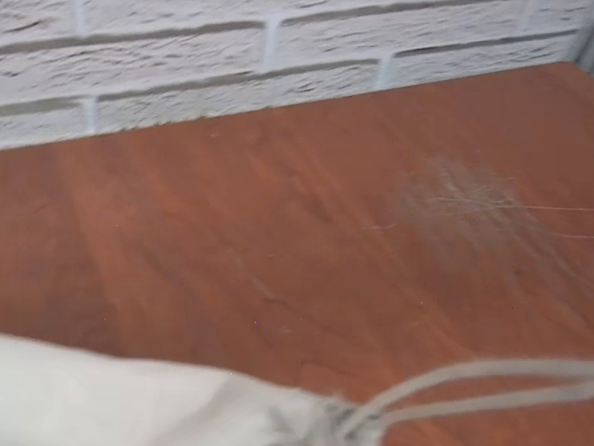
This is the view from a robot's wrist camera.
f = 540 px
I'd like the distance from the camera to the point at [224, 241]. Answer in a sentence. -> The point at [224, 241] is at a depth of 38.6 centimetres.
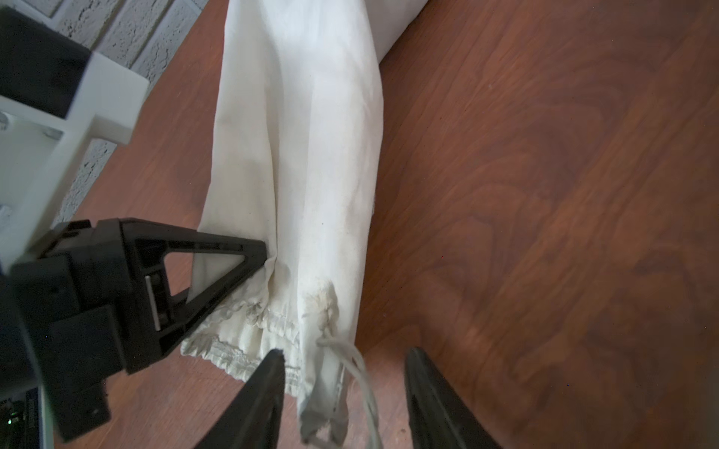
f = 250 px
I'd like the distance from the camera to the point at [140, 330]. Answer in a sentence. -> The point at [140, 330] is at a depth of 11.8 centimetres.
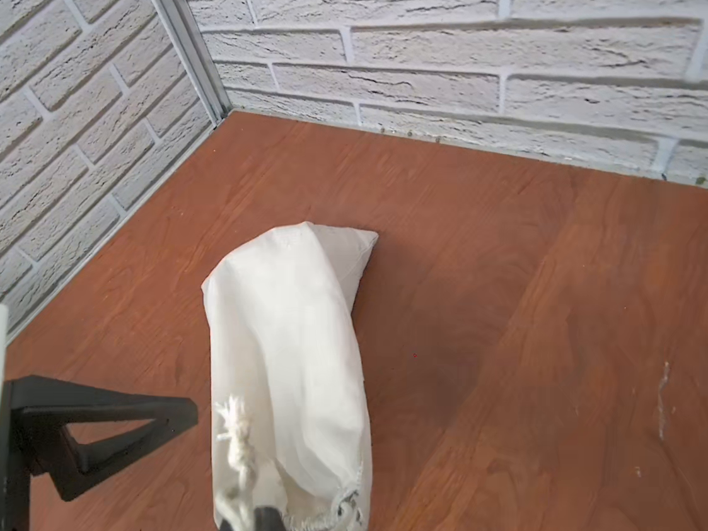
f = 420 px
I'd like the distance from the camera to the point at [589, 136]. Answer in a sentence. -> The point at [589, 136] is at a depth of 46.7 centimetres.
